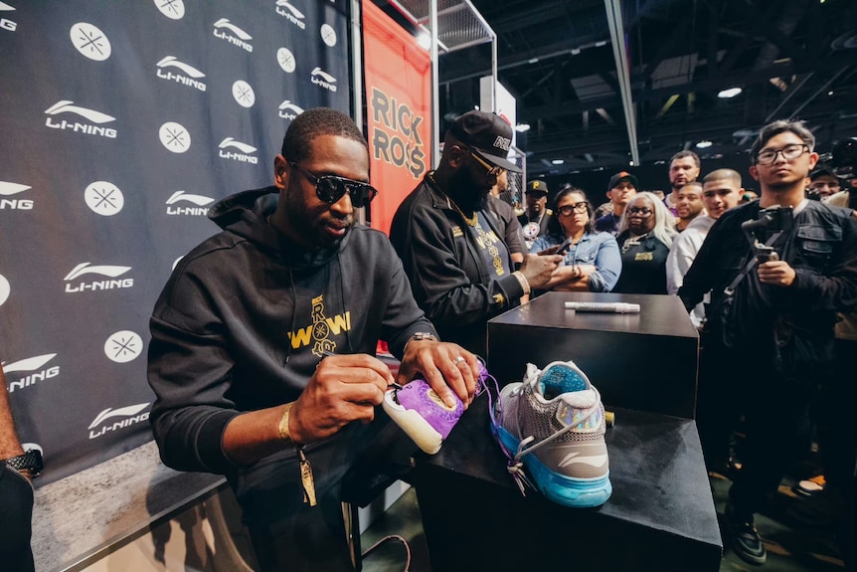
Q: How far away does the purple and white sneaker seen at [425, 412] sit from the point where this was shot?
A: Approx. 0.72 m
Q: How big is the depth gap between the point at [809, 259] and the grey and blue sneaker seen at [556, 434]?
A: Approx. 0.68 m
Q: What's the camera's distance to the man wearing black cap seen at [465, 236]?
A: Approx. 1.40 m
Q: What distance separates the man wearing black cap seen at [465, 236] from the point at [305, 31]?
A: Approx. 1.08 m
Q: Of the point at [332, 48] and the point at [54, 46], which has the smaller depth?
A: The point at [54, 46]
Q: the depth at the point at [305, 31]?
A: Approx. 1.70 m
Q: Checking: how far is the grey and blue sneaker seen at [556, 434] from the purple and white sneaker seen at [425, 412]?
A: Approx. 0.21 m
